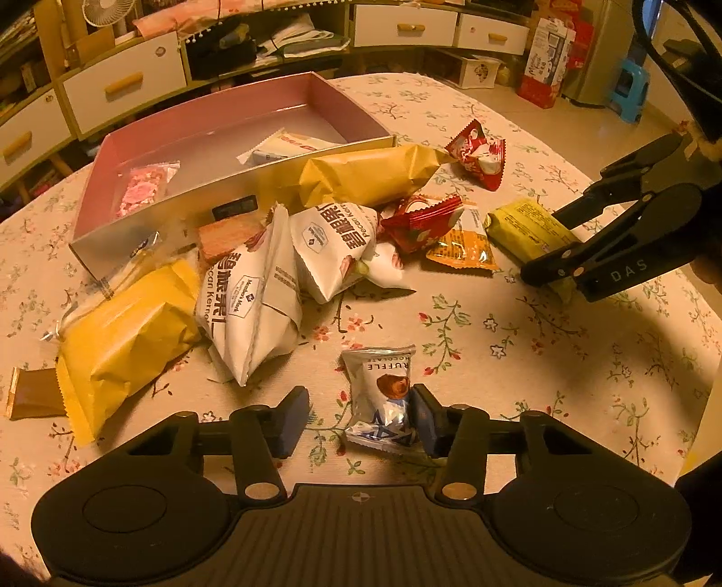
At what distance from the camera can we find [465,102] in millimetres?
391

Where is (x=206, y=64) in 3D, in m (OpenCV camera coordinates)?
(-0.456, -0.729, 0.712)

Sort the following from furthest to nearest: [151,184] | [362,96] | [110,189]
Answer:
[362,96], [110,189], [151,184]

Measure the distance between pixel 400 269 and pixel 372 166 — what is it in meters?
0.067

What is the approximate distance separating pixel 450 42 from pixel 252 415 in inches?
58.61

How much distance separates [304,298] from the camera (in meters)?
0.197

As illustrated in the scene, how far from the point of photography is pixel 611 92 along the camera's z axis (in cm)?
138.1

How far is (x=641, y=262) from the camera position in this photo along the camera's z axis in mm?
115

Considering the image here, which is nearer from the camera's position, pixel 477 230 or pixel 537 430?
pixel 537 430

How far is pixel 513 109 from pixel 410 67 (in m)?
0.492

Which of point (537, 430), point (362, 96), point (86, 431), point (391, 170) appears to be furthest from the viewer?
point (362, 96)

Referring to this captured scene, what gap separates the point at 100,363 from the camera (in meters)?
0.128

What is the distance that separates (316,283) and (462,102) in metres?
0.398

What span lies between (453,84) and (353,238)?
1.515 metres

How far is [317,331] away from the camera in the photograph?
0.611 ft

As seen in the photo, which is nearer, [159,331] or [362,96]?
[159,331]

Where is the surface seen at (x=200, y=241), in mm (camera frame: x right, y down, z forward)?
(-103, -45, 193)

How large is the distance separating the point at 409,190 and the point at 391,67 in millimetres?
1302

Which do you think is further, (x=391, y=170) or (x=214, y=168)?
(x=214, y=168)

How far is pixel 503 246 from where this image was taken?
22.7 cm

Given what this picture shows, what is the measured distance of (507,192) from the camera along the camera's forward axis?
0.274 meters

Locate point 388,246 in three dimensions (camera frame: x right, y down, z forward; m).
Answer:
(0.016, -0.039, 0.194)

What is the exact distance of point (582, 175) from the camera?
12.23 inches
